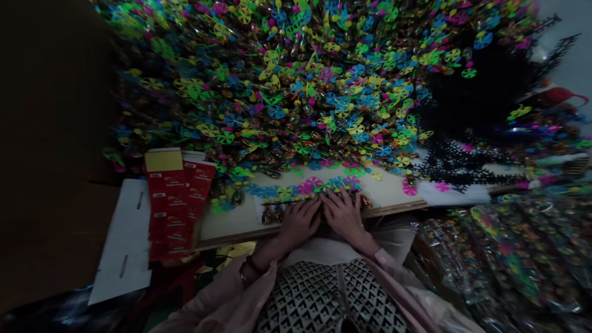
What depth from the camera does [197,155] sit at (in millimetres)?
461

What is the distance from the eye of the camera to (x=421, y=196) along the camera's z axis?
46.5 centimetres

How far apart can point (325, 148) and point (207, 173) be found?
333 mm

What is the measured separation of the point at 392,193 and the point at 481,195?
29.5cm

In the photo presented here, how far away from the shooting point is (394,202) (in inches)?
18.30

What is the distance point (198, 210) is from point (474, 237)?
2.635 ft

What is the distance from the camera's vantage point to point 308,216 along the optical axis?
14.11 inches

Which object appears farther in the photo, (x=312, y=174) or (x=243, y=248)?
(x=243, y=248)

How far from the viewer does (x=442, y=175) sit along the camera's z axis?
490mm

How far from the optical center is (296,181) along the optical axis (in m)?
0.490

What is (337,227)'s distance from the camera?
35.6 centimetres

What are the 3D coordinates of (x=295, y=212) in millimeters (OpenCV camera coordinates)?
(1, 138, 373)

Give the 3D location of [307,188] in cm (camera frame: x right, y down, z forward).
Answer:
(3.4, 8.1, 46.3)

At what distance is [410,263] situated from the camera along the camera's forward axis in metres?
0.929

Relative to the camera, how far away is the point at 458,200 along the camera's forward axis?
459 mm

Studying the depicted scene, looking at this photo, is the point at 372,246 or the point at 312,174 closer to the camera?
the point at 372,246

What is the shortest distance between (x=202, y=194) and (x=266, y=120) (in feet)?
0.995

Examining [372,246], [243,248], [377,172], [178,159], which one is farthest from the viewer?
[243,248]

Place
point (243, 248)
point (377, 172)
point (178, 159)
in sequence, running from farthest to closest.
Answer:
point (243, 248) > point (377, 172) > point (178, 159)

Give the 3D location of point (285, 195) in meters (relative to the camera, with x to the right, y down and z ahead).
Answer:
(-0.027, 0.108, 0.458)

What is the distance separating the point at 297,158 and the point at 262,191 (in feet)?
0.506

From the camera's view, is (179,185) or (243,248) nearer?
(179,185)

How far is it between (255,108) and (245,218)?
1.264 feet
